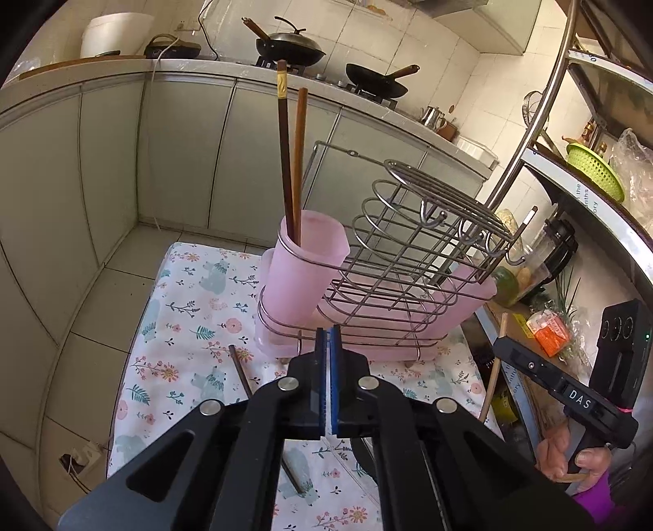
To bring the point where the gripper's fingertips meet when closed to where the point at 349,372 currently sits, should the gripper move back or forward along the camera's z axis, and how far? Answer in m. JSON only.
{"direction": "back", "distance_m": 0.042}

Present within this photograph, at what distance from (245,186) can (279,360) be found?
32.39 inches

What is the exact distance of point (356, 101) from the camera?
739mm

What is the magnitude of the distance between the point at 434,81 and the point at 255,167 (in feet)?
3.96

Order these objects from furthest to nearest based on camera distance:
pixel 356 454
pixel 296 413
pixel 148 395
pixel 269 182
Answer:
pixel 269 182 > pixel 356 454 > pixel 148 395 > pixel 296 413

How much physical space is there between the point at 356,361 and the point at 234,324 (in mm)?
240

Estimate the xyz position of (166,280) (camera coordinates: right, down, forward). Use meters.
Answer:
(-0.216, 0.014, 0.288)

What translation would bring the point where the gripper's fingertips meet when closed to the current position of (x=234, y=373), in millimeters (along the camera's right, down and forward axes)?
(-103, 80, 120)

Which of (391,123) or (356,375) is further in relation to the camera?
(391,123)

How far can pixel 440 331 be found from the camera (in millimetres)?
309

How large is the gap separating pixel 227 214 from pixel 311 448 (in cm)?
98.4

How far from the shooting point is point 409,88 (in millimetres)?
1139

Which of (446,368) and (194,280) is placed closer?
(194,280)

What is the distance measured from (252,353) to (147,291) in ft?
2.47

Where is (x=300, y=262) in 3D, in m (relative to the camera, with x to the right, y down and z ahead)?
(-0.020, -0.005, 0.192)

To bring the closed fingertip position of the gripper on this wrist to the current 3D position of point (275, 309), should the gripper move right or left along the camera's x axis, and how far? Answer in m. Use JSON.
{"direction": "left", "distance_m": 0.051}

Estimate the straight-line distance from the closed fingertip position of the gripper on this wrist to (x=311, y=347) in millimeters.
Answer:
155

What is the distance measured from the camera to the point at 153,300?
10.31 inches

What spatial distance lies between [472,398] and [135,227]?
136.0cm

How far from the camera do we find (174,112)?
661mm

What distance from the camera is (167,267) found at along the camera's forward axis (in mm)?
309

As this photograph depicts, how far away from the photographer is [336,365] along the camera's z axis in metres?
0.09

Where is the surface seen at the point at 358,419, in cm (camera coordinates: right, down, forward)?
(1.0, 4.6, 6.8)

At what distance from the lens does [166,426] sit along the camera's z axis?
0.562 ft

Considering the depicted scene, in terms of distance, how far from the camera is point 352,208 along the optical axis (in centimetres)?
105.4

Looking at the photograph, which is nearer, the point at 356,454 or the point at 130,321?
the point at 356,454

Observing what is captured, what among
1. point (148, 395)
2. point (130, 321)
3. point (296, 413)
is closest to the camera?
point (296, 413)
